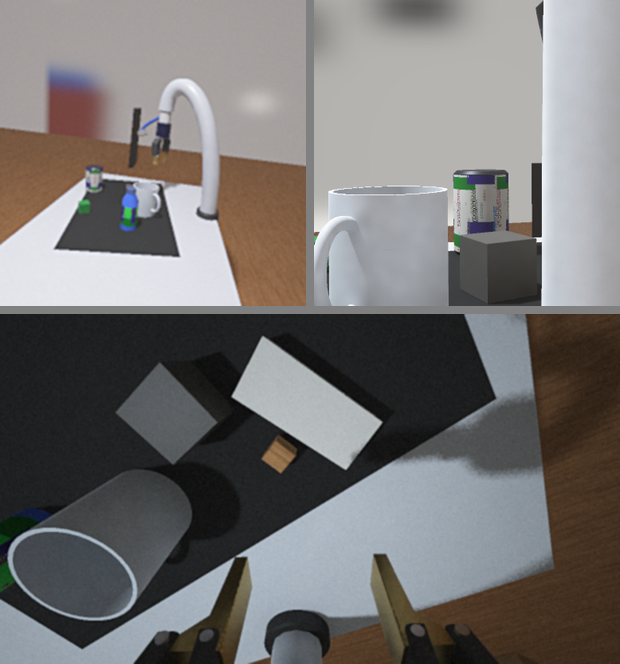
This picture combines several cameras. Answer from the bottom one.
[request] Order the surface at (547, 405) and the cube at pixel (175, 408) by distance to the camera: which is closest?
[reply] Closer: the cube at pixel (175, 408)
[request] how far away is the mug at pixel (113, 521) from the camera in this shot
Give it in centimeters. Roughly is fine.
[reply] Somewhere near 21 cm.
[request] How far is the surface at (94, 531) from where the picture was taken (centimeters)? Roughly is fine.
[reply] Its depth is about 19 cm.
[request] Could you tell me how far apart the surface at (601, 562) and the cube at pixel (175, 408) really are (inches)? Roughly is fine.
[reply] The distance is about 65 in.
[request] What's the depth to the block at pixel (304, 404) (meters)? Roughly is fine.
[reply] Around 0.22 m.
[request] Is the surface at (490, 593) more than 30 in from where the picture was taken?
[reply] yes
